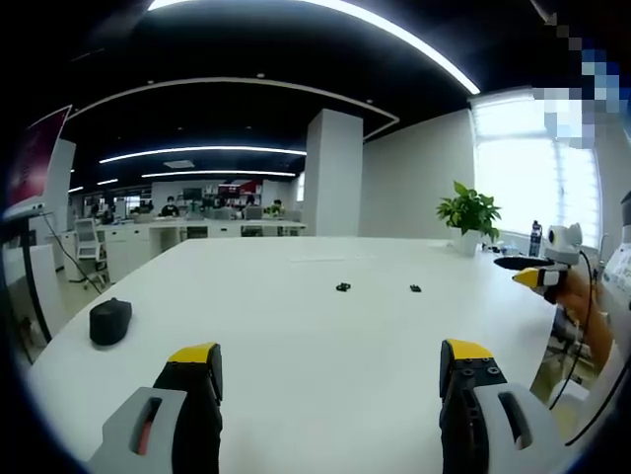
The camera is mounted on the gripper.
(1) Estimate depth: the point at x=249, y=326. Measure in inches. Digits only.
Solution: 9.0
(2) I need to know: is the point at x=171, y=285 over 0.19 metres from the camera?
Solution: Yes
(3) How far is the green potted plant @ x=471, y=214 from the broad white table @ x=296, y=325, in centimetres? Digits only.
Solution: 101.8
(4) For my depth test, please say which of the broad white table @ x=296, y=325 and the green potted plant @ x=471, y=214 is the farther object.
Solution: green potted plant
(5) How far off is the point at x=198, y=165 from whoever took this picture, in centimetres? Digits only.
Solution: 467.9
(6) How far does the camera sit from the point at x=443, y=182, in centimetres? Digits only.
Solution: 240.1
